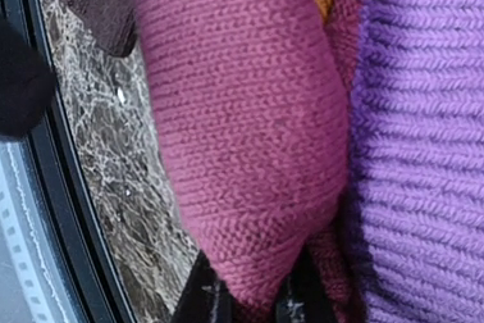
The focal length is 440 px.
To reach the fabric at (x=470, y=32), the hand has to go right.
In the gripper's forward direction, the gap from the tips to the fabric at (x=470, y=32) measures 0.007 meters.
